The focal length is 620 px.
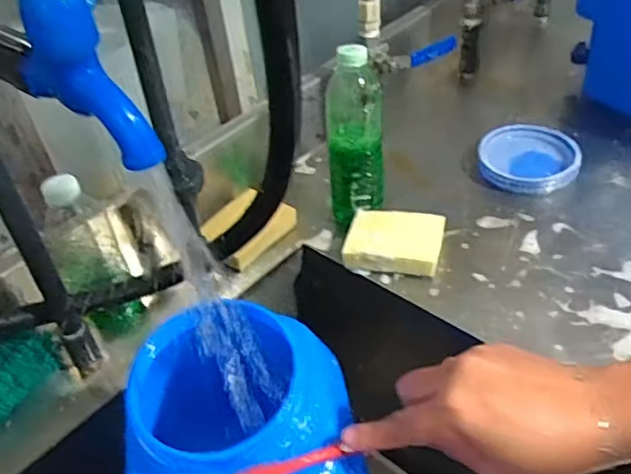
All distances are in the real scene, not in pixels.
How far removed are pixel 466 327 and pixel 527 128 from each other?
13.09 inches

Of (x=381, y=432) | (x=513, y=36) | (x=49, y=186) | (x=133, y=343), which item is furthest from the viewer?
(x=513, y=36)

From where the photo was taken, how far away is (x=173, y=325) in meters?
0.424

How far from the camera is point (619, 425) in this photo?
32.5 centimetres

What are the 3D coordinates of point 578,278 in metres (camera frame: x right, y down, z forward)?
(0.276, 0.043, 0.647)

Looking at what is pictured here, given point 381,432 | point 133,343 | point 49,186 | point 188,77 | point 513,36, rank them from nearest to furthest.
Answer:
point 381,432 → point 49,186 → point 133,343 → point 188,77 → point 513,36

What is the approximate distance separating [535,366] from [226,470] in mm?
195

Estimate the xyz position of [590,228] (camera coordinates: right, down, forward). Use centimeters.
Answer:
(31.3, -1.0, 70.2)

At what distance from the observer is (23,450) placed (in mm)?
552

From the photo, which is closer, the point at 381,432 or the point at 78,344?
the point at 381,432

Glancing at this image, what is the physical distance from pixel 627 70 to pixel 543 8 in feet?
1.104

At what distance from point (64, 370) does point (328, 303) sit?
1.301ft

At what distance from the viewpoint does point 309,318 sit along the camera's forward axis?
919 millimetres

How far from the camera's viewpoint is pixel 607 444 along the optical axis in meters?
0.323

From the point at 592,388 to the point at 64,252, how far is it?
0.505m

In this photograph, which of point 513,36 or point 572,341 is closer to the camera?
point 572,341

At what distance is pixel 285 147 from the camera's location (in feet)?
1.489

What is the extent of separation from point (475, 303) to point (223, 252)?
26.3 centimetres

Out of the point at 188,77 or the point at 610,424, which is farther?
the point at 188,77

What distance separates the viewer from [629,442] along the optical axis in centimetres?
32.2

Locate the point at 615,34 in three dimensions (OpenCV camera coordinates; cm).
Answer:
(39.3, -26.4, 80.8)

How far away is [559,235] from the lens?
2.274ft

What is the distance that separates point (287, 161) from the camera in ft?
1.521
